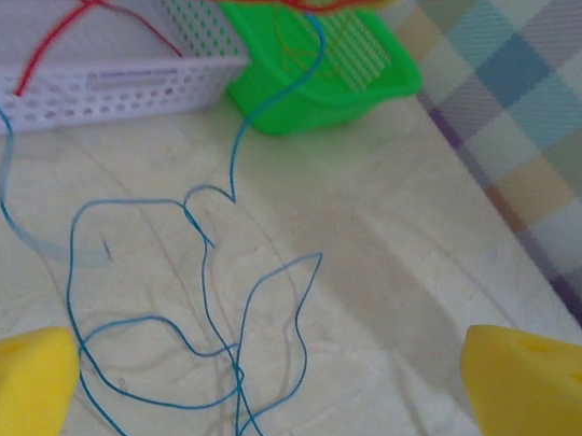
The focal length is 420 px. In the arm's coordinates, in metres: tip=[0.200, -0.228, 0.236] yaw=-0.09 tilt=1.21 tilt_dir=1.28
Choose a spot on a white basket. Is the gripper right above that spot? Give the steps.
White basket: at (110, 70)
Where the gripper would land: below the picture
Gap right in the picture ≈ -0.060 m
Gap up in the picture ≈ 0.237 m
Picture right, in the arm's axes = (cos(yaw), sin(yaw)) = (cos(-0.09), sin(-0.09)) = (0.996, -0.090)
Picture up, in the arm's axes = (-sin(yaw), cos(yaw)) = (0.090, 0.996)
Move = gap right × picture right + gap up × picture up = -0.060 × (0.996, -0.090) + 0.237 × (0.090, 0.996) = (-0.038, 0.241) m
Goal = tip + move = (0.200, -0.228) + (-0.038, 0.241) = (0.162, 0.013) m
Length of the move = √((-0.038)² + 0.241²) = 0.244 m
Lined up (within 0.02 m)? 0.244 ≥ 0.02, so no
